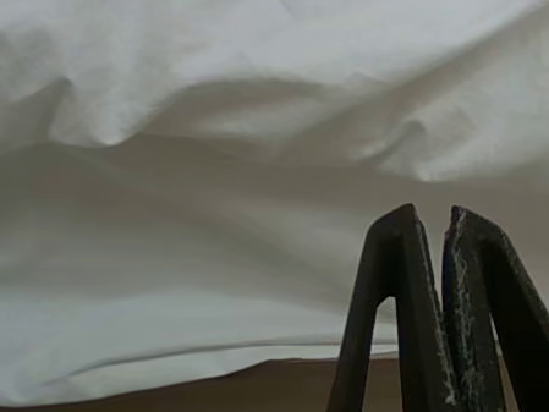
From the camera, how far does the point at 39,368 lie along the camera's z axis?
549 mm

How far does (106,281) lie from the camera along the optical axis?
550 millimetres

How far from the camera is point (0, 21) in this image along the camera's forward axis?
368 mm

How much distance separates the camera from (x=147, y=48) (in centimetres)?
37.1

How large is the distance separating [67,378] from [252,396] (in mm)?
186

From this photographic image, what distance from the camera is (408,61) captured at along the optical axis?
353mm

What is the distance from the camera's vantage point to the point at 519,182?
1.261ft

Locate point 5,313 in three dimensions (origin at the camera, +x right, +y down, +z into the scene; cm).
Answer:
(-17.8, 7.3, 55.5)

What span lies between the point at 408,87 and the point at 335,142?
0.159ft

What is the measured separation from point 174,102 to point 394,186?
13.9cm

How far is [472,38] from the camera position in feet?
1.147

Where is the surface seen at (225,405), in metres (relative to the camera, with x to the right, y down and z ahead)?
(-0.041, 0.175, 0.692)

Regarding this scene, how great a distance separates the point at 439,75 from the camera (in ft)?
1.190

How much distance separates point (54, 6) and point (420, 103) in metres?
0.168

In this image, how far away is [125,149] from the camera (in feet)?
1.534

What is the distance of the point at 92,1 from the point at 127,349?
0.258 metres

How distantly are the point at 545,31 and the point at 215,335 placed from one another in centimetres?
30.2

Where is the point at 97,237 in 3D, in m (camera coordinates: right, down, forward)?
(-0.112, 0.022, 0.532)
